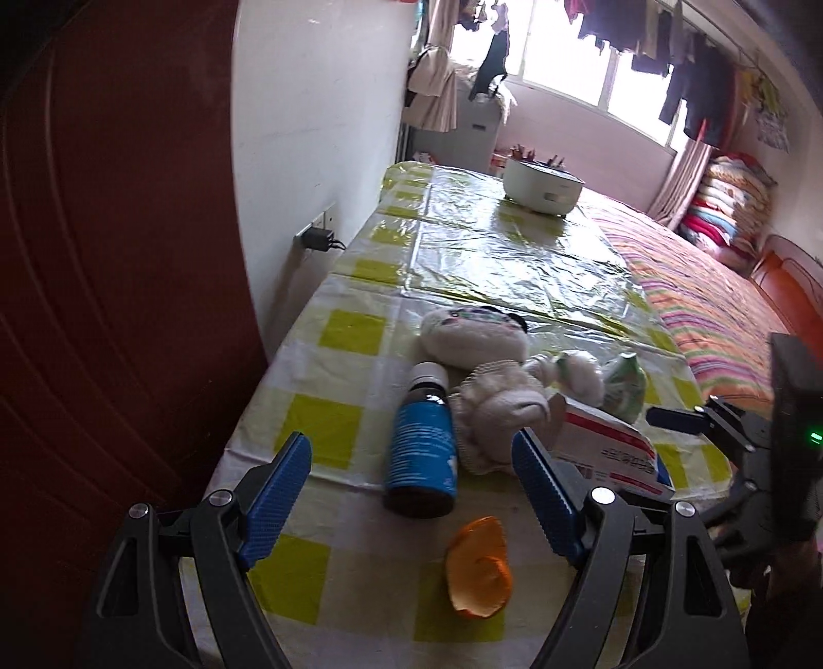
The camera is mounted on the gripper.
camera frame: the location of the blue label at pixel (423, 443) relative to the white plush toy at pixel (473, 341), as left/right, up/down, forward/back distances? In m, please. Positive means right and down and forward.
[-0.042, +0.059, -0.069]
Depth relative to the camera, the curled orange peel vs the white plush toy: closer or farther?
closer
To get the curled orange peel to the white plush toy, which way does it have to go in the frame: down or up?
up
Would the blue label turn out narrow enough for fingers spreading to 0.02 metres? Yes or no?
no
